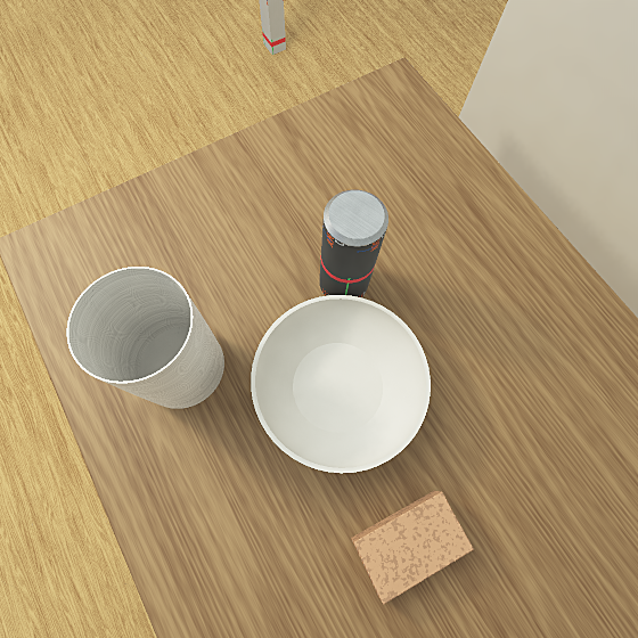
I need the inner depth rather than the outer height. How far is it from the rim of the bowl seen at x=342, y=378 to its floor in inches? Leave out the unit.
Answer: 1.6
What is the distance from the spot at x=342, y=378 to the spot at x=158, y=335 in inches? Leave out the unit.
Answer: 7.6
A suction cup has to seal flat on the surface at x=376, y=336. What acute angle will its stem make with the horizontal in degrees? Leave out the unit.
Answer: 48
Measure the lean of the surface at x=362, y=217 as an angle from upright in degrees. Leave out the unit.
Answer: 90
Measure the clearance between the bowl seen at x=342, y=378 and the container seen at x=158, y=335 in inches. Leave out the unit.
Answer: 1.4
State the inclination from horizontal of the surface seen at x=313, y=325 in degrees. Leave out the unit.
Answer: 45
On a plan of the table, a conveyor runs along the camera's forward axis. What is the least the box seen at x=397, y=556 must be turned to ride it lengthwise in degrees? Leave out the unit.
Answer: 59
